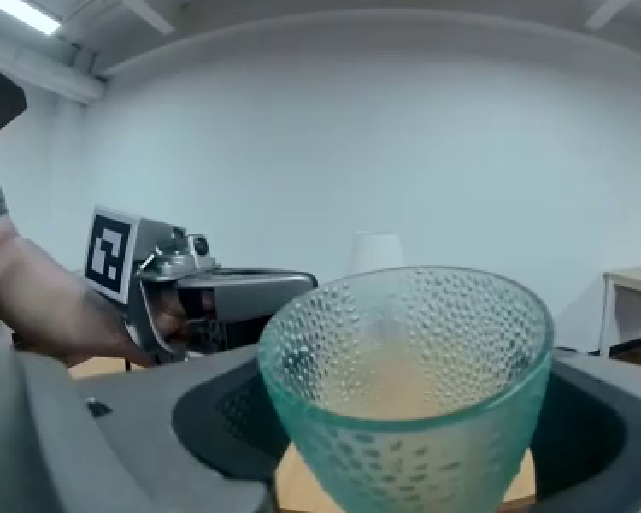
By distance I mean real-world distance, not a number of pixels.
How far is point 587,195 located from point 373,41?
182.2cm

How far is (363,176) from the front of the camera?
4.915 ft

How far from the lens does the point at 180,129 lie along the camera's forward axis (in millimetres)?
1852

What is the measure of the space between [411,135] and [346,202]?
1.878 ft

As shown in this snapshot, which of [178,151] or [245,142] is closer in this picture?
[245,142]

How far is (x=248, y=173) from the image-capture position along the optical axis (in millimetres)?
1715

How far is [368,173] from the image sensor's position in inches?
58.51

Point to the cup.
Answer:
(407, 402)

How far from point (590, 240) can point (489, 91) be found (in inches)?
49.43

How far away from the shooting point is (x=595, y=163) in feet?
3.282

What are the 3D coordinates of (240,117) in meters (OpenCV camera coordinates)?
(-0.600, -0.921, 1.687)

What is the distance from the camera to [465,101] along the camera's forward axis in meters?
1.236

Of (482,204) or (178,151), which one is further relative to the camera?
(178,151)

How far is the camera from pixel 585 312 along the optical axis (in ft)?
3.857

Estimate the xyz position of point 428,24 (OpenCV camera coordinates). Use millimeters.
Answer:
(602, -1559, 1218)

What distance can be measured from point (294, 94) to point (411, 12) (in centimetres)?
95.0

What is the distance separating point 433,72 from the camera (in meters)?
1.268
